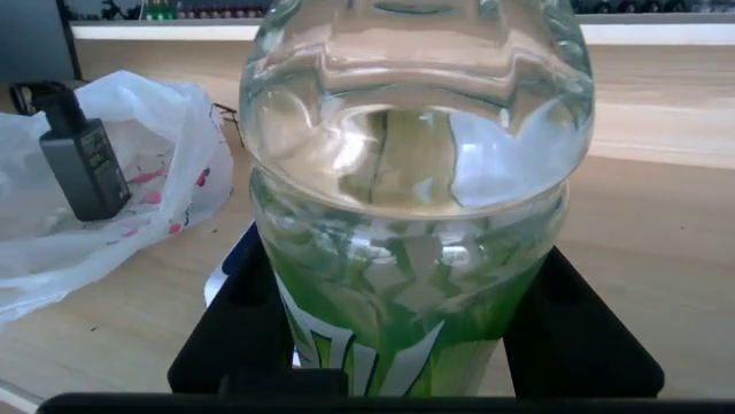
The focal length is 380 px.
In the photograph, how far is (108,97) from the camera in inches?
17.65

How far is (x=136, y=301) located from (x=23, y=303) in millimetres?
72

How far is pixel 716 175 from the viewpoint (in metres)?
0.424

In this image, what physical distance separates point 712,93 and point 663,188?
0.105 meters

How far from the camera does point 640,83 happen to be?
0.407 meters

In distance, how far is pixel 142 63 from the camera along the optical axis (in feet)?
2.263

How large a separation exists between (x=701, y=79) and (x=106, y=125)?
68.2cm

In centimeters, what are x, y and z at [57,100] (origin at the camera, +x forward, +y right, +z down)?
(37.8, -31.2, -10.8)

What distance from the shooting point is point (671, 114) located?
41.3 centimetres

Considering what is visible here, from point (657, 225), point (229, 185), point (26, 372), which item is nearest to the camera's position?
point (26, 372)

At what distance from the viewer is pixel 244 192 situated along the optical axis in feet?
1.539

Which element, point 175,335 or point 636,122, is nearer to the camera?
point 175,335

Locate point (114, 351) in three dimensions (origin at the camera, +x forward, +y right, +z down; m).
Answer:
(0.262, -0.176, 0.100)

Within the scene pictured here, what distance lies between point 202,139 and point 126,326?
20.9cm

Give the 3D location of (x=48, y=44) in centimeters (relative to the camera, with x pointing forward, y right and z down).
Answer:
(60.1, -51.0, -26.2)

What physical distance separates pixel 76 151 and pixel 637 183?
2.031 ft

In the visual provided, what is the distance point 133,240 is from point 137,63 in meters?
0.542

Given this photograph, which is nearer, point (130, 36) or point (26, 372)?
point (26, 372)

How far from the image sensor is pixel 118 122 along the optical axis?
47.3 centimetres

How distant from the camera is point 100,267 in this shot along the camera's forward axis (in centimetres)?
27.8

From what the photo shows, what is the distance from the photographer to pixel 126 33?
55.3 cm

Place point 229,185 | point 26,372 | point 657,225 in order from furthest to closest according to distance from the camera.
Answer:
point 229,185, point 657,225, point 26,372

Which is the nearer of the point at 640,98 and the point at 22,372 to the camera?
the point at 22,372
